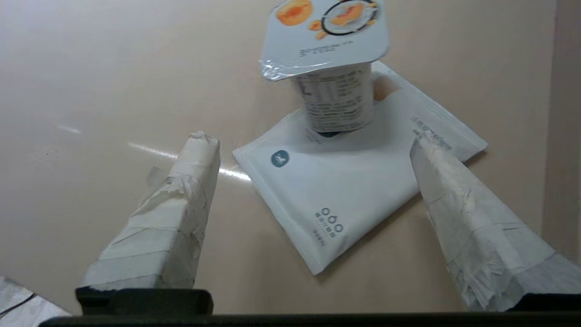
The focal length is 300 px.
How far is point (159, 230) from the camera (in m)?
0.081
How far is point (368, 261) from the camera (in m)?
0.164
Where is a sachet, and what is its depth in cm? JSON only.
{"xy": [345, 191], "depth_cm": 17.5}
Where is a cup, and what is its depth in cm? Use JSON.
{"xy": [333, 89], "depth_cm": 16.1}
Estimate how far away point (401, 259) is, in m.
0.161
